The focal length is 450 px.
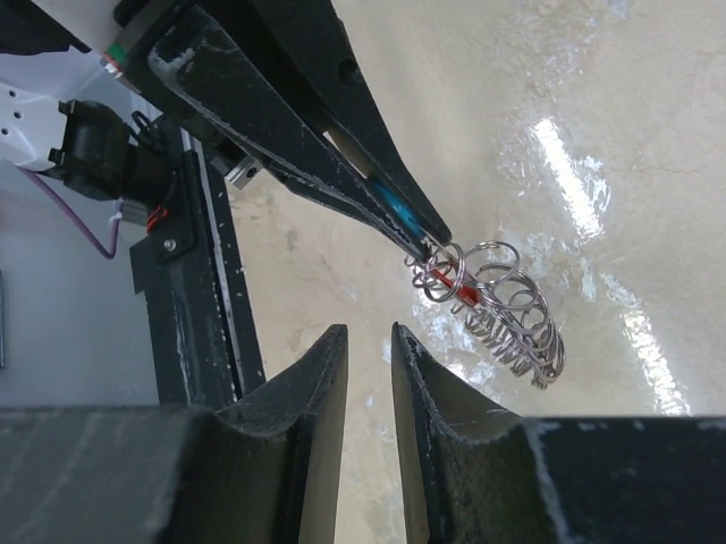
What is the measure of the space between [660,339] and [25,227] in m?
0.869

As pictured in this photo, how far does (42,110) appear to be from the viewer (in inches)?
15.87

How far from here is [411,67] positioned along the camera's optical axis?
42.8cm

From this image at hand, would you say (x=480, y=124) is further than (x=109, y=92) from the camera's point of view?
No

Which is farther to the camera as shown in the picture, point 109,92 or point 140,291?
point 109,92

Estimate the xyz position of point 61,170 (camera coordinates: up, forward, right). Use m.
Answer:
(0.105, 0.427, -0.300)

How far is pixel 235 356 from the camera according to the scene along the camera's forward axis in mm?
478

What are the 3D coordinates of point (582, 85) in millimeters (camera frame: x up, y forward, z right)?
(154, 352, 168)

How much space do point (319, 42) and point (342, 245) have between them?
30.1 cm

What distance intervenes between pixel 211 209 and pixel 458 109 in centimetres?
30.8

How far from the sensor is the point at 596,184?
1.107 feet

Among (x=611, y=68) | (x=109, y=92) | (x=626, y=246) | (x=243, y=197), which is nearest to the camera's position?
(x=626, y=246)

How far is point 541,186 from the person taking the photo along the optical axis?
356 mm

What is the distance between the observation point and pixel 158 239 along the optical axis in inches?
21.43

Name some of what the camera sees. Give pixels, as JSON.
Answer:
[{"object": "keys", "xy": [505, 312]}]

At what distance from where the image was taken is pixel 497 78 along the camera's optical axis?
38.6 cm

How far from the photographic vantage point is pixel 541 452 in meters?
0.032
